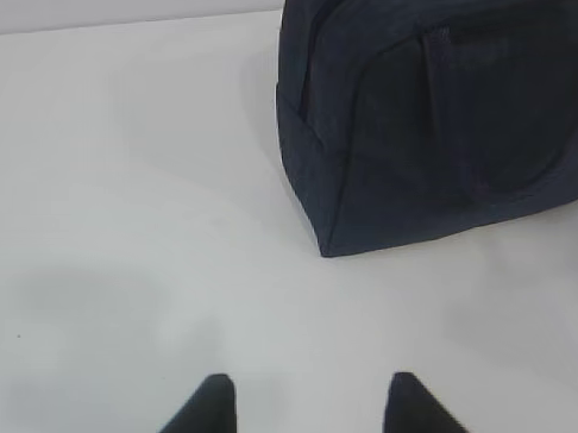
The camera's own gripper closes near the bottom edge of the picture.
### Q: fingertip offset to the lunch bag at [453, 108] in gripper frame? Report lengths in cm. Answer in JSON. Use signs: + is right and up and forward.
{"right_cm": 9, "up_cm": 3, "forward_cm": 26}

